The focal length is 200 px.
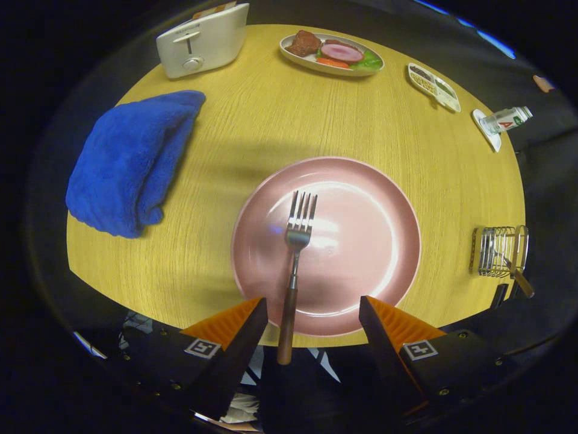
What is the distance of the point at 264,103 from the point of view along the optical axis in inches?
9.12

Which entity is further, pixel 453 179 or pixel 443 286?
pixel 453 179

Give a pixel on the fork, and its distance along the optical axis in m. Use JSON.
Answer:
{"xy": [295, 265], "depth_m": 0.190}

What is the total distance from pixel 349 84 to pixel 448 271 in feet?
1.298

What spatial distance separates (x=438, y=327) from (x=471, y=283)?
11.7 cm

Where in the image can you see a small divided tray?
(433, 87)

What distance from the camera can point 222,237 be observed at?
20.0 cm

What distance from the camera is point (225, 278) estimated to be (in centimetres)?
19.3

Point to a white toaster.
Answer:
(203, 41)

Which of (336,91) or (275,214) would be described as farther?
(336,91)

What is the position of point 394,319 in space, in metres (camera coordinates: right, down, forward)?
(0.063, 0.074, 0.094)

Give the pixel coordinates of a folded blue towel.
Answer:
(130, 160)

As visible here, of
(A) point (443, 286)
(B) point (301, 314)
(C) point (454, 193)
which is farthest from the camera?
(C) point (454, 193)

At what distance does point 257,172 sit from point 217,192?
0.171 ft

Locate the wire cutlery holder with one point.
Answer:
(498, 250)

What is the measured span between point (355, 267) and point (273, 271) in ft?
0.299

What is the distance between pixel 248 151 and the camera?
0.218 m

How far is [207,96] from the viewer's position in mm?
226

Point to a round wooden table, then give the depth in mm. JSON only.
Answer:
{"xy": [266, 129], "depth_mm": 225}

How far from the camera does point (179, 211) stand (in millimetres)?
200

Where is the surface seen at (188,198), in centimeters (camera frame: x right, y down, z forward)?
(-11.5, -2.4, 20.3)

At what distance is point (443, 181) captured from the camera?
246mm

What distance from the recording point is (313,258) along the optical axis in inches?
8.02
